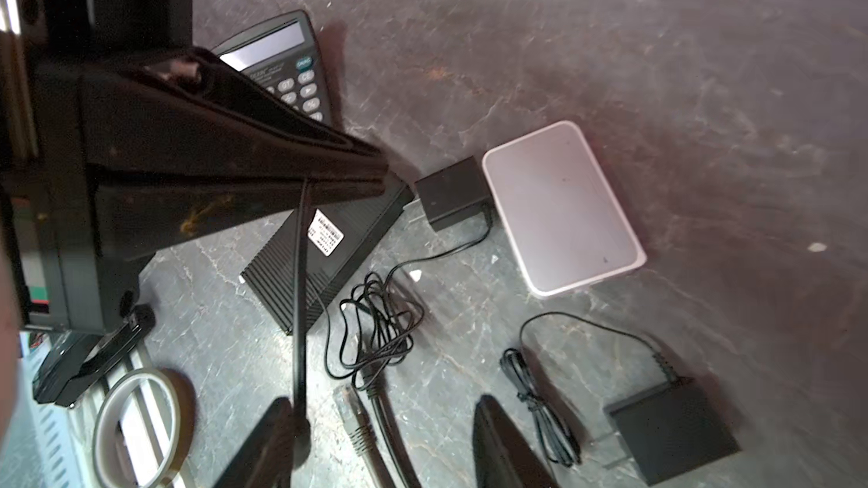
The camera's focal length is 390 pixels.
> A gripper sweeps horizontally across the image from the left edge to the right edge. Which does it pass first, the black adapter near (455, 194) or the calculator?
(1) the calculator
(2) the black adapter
1
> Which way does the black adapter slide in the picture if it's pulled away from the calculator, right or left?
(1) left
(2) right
2
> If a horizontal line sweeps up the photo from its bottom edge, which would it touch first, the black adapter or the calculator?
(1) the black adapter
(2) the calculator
1
